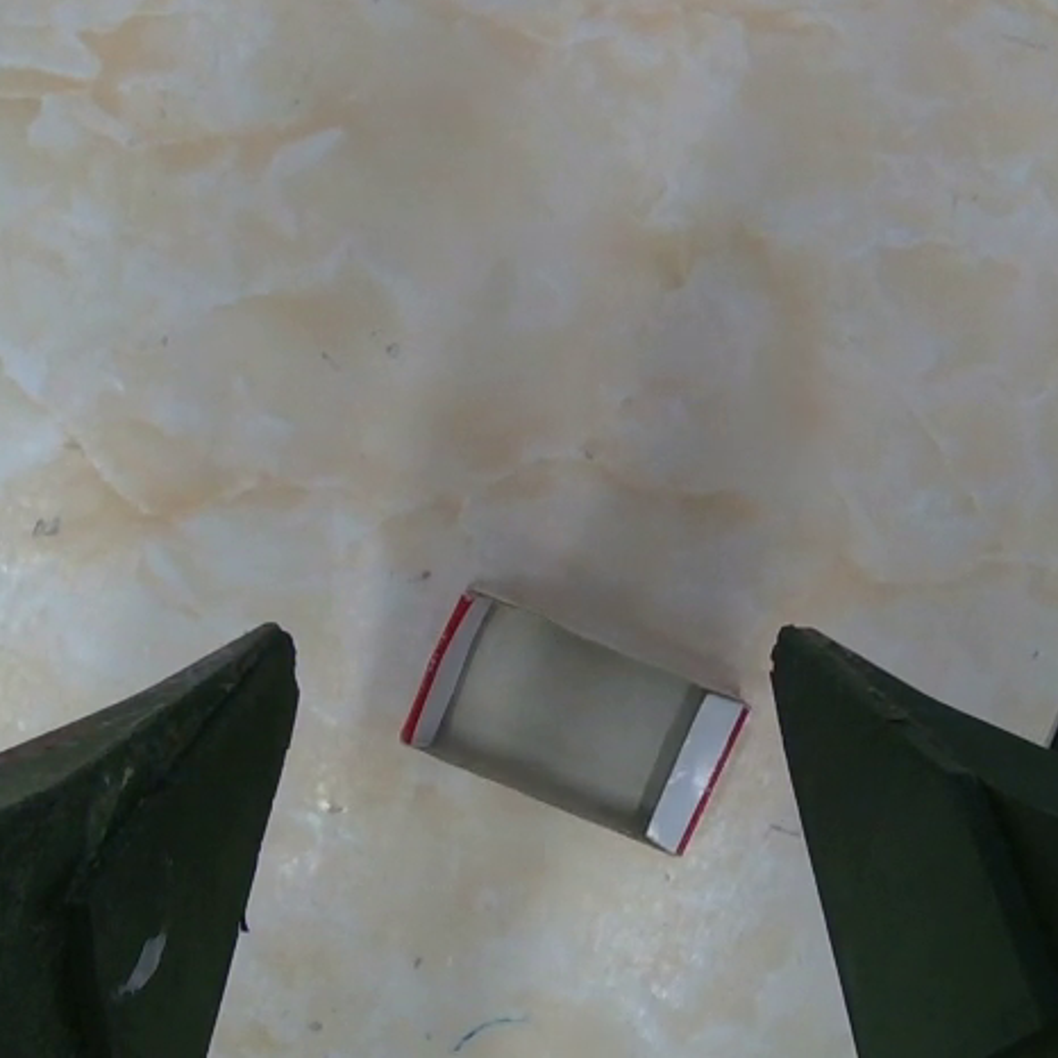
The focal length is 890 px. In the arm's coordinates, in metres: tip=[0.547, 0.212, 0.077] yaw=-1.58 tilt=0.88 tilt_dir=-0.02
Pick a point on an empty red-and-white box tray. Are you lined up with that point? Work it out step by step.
Empty red-and-white box tray: pixel (573, 718)
Where the gripper would land if it went straight down: (541, 610)
Offset right in the picture ≈ 0.007 m
Offset up in the picture ≈ -0.025 m
Picture right, in the arm's axes = (cos(yaw), sin(yaw)) = (cos(-1.58), sin(-1.58)) = (-0.009, -1.000)
Picture up, in the arm's axes = (-sin(yaw), cos(yaw)) = (1.000, -0.009)
Move = offset right * picture right + offset up * picture up = 0.007 * (-0.009, -1.000) + (-0.025) * (1.000, -0.009) = (-0.025, -0.007) m
Target = tip + move = (0.547, 0.212) + (-0.025, -0.007) = (0.522, 0.205) m
Length of the move = sqrt((-0.025)^2 + (-0.007)^2) = 0.026 m
Lined up (within 0.02 m)? 0.026 >= 0.02, so no
